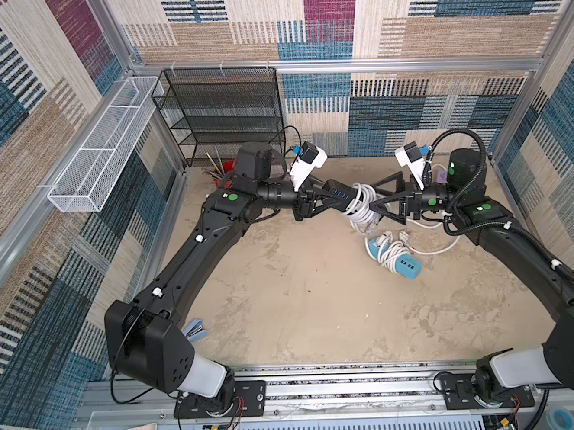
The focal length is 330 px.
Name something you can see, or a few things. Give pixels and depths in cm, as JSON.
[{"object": "teal power strip", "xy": [407, 266], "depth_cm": 88.9}, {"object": "white wire mesh basket", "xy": [88, 181], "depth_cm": 72.0}, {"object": "white cord on teal strip", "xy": [384, 249], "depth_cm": 91.5}, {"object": "black wire mesh shelf", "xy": [203, 108], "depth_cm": 110.2}]
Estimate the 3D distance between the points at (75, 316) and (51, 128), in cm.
42.0
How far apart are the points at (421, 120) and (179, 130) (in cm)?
84.9
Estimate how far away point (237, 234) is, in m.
0.55
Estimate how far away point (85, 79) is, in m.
0.78
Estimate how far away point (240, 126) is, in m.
1.15
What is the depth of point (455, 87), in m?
1.05
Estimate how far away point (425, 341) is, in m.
0.83
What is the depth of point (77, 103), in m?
0.76
